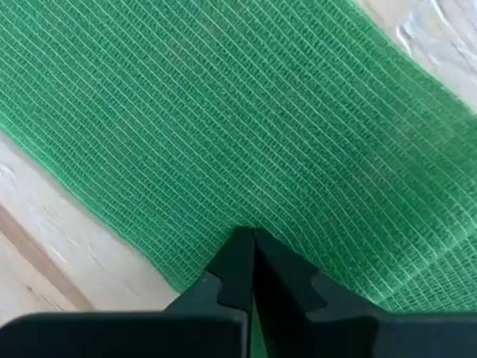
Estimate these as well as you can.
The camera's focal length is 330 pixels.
> Measure the gap from the fingertips to the flat strip at pixel (242, 184). [inches] Answer in a sentence.
The gap from the gripper tips to the flat strip at pixel (242, 184) is around 0.8 inches.
